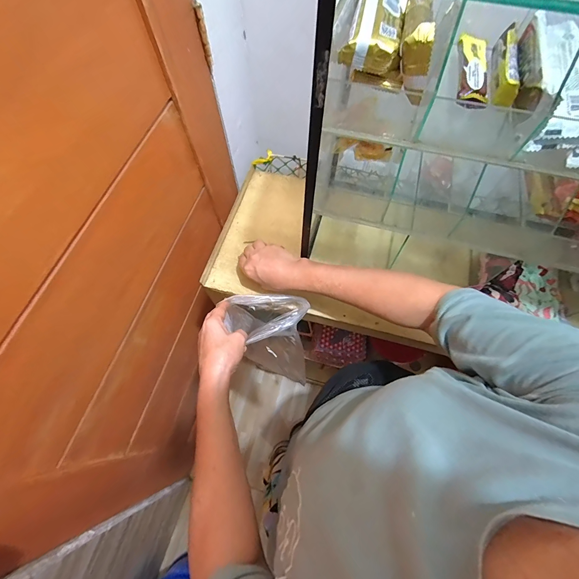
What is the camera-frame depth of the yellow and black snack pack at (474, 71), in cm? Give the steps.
Edges: (473, 35), (471, 108)
Real size across the line of sight: about 8.0 cm
Size in pixels = sqrt((473 - 471)^2 + (108 - 35)^2) = 73 px
Focal length: about 300 px
Depth = focal length * real size / size in pixels = 300 * 8.0 / 73 = 32.9 cm
